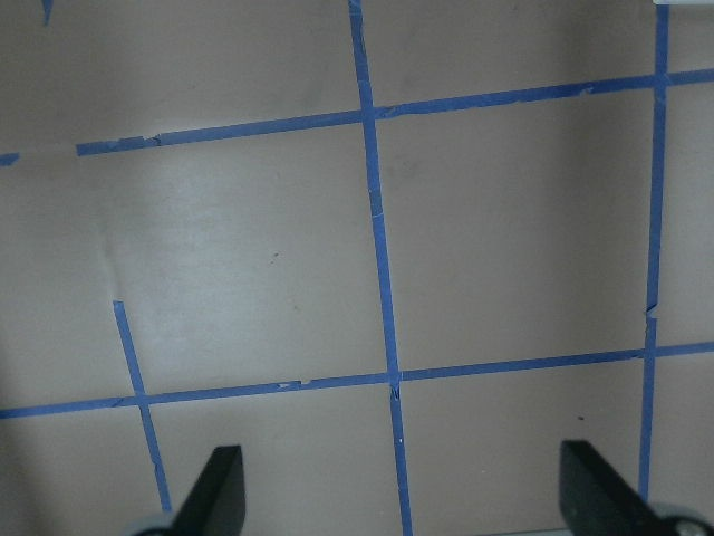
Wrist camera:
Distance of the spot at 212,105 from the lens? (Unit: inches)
17.0 inches.

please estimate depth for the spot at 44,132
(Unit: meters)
0.439 meters.

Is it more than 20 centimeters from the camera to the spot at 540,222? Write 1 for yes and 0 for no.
1

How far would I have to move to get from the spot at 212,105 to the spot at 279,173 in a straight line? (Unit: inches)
3.0 inches.

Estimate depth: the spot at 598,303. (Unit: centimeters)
46.9 centimeters.

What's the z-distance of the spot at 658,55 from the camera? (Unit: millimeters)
413 millimeters.

